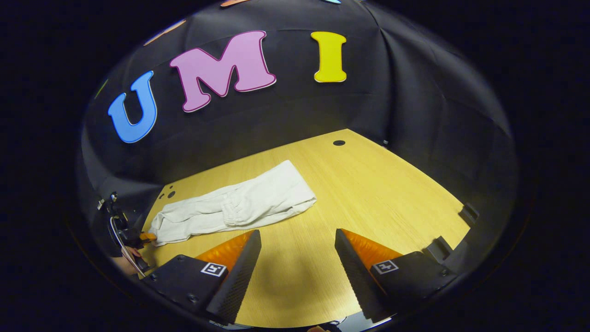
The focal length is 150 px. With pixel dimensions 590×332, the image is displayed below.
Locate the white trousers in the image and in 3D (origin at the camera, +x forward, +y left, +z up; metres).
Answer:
(239, 203), at (0.357, 0.146, -0.099)

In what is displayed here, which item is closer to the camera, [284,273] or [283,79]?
[284,273]

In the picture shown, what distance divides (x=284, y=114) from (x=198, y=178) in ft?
1.73

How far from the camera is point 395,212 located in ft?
0.94

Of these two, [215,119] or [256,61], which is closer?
[256,61]

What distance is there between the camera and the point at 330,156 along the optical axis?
1.834ft

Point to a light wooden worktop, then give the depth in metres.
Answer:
(368,193), 0.365 metres

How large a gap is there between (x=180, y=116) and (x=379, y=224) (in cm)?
74.2

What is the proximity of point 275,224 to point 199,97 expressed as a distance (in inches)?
21.09

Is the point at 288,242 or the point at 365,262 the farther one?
the point at 288,242

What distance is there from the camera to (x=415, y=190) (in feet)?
1.04

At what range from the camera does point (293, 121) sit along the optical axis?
607 mm

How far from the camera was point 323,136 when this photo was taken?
710 millimetres

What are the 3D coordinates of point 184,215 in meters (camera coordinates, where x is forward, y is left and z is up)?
(0.395, 0.402, -0.185)

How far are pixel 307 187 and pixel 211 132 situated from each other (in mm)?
451

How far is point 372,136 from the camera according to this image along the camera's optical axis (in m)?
0.75

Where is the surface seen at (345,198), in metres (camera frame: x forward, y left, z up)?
(0.372, -0.132, -0.088)

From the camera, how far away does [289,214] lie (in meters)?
0.34

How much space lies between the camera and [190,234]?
32.2 cm
